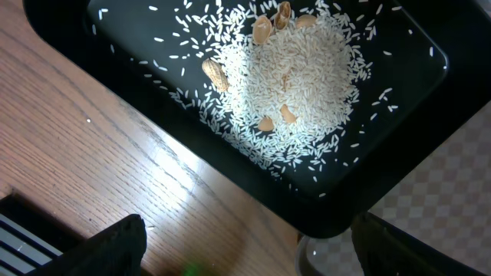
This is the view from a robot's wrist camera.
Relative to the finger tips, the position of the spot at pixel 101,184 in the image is higher.
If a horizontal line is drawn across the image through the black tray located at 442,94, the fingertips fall below it.
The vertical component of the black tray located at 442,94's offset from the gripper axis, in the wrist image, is 2 centimetres up.
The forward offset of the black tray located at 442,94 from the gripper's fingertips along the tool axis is 12 centimetres.
